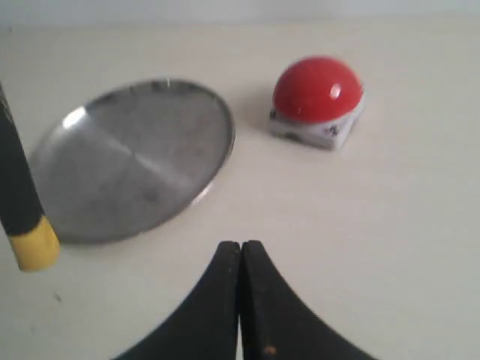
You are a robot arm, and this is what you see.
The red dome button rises seven centimetres from the table.
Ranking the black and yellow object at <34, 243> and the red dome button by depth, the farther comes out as the red dome button.
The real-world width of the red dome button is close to nine centimetres.
